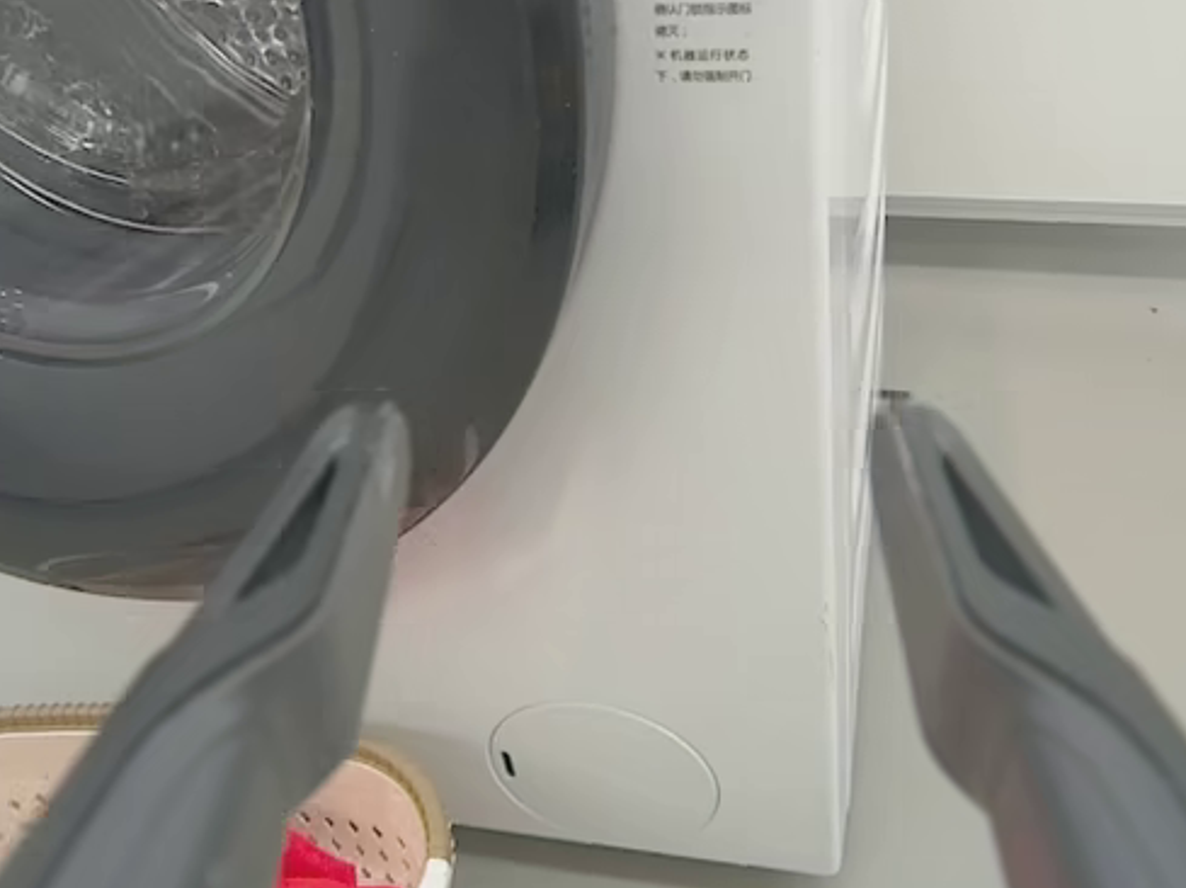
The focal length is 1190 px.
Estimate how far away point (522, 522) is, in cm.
45.3
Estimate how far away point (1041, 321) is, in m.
0.959
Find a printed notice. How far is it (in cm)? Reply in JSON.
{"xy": [704, 8], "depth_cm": 32.6}
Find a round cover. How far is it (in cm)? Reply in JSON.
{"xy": [602, 770], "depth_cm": 53.3}
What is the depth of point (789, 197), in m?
0.352
